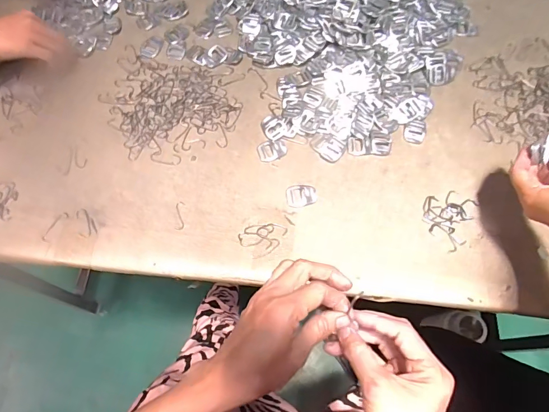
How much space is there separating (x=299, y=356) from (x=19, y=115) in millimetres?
518

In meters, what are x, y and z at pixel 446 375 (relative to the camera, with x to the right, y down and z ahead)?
(0.125, 0.124, 0.290)

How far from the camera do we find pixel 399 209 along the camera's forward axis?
50.2cm

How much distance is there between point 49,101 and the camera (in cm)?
53.5

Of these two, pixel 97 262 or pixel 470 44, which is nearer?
pixel 97 262

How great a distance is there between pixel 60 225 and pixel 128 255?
102 mm

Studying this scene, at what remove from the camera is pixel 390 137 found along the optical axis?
547 millimetres

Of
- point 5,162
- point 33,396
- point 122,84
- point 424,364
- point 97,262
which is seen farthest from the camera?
point 33,396

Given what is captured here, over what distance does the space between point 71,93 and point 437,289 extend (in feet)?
1.857

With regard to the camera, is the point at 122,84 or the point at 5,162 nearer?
the point at 5,162

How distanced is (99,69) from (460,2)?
585mm

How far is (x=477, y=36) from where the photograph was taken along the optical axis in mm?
633

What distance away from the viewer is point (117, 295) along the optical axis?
3.813 ft

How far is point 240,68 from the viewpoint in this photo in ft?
1.912

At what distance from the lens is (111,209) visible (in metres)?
0.476

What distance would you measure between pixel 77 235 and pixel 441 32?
0.619m

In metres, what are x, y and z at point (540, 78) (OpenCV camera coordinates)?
(0.394, -0.191, 0.606)

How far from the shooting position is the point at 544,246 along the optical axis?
49.8cm

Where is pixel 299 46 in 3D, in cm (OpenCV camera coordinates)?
(3.6, -24.4, 58.6)

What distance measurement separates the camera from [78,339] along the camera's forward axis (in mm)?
1138

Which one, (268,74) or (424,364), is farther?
(268,74)

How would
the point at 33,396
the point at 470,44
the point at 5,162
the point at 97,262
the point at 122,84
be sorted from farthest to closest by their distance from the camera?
the point at 33,396, the point at 470,44, the point at 122,84, the point at 5,162, the point at 97,262

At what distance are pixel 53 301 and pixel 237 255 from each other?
0.982 m
